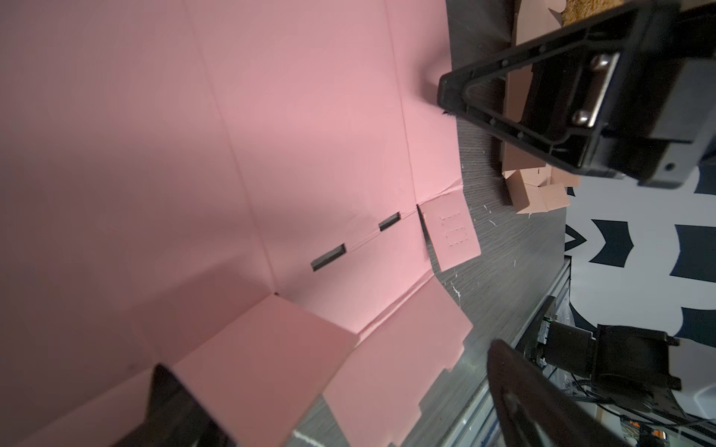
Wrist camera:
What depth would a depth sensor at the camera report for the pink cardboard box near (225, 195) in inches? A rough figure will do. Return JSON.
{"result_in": 3}
